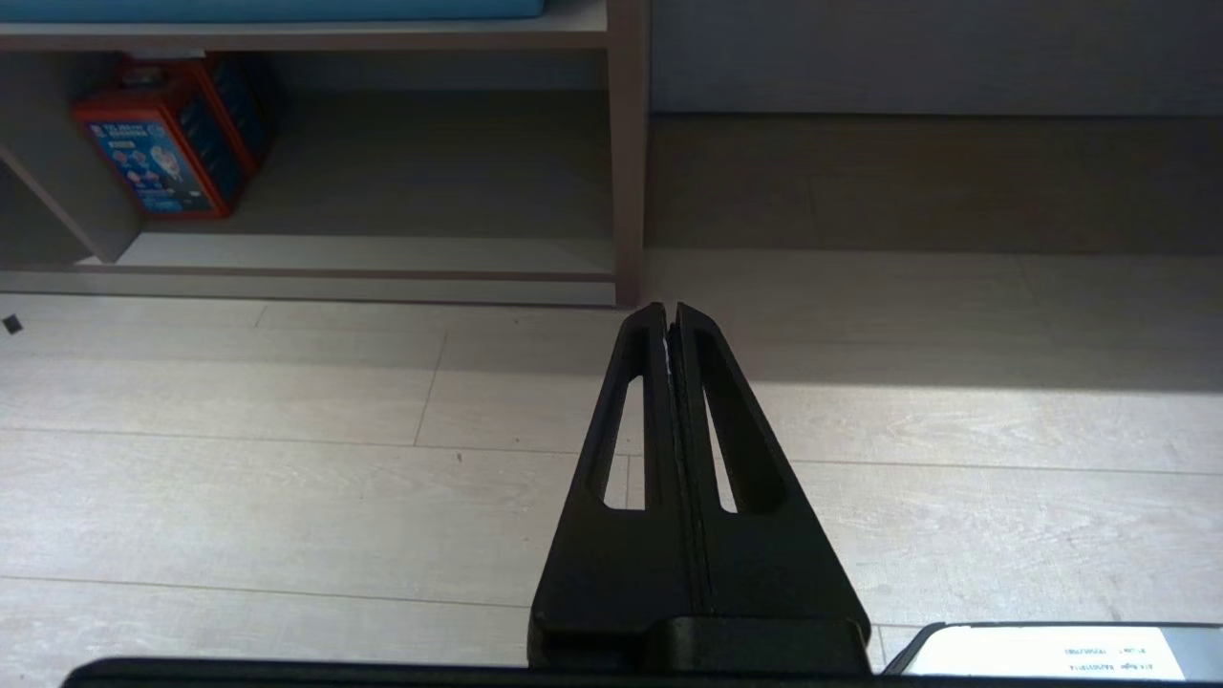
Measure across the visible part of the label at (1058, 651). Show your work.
Actual size ~ 17.2 cm
Endpoints: (921, 648), (1173, 654)
Size in pixels = sqrt((1173 - 921)**2 + (654 - 648)**2) = 252 px
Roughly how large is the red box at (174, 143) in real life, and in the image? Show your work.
Actual size ~ 16.9 cm
Endpoints: (120, 180), (213, 117)
Size in pixels = sqrt((213 - 120)**2 + (180 - 117)**2) = 112 px
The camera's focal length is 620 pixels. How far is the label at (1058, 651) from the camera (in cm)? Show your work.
Depth = focal length * actual size / size in pixels = 620 * 17.2 / 252 = 42.3 cm
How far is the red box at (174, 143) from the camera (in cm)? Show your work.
Depth = focal length * actual size / size in pixels = 620 * 16.9 / 112 = 93.6 cm
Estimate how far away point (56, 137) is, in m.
0.85
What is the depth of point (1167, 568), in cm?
70.4
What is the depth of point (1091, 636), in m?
0.44
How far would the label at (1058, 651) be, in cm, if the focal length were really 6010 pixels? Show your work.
Depth = focal length * actual size / size in pixels = 6010 * 17.2 / 252 = 410.2 cm
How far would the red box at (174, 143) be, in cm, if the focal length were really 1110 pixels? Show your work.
Depth = focal length * actual size / size in pixels = 1110 * 16.9 / 112 = 167.5 cm
